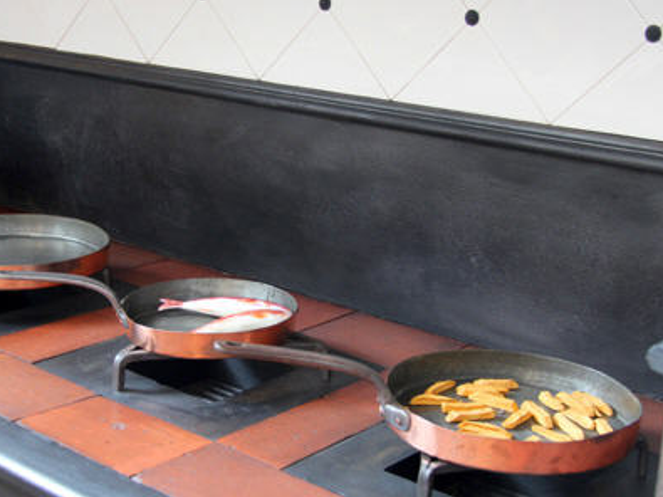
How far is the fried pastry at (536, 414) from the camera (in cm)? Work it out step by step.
Edge pixels: (522, 402), (553, 426)
Actual size ≈ 4.7 cm
Apparent size = √((553 - 522)² + (426 - 402)²) = 39 px
Focal length ≈ 1120 px
Depth = focal length · actual size / apparent size = 1120 · 4.7 / 39 = 135.0 cm
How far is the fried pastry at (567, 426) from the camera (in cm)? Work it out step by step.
Edge pixels: (553, 413), (582, 440)
Actual size ≈ 4.5 cm
Apparent size = √((582 - 553)² + (440 - 413)²) = 40 px
Depth = focal length · actual size / apparent size = 1120 · 4.5 / 40 = 126.0 cm
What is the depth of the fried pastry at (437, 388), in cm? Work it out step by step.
Edge pixels: (424, 391), (456, 384)
Actual size ≈ 4.1 cm
Apparent size = √((456 - 424)² + (391 - 384)²) = 33 px
Depth = focal length · actual size / apparent size = 1120 · 4.1 / 33 = 139.2 cm
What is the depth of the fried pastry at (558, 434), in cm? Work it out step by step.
Edge pixels: (530, 428), (581, 439)
Actual size ≈ 5.9 cm
Apparent size = √((581 - 530)² + (439 - 428)²) = 52 px
Depth = focal length · actual size / apparent size = 1120 · 5.9 / 52 = 127.1 cm
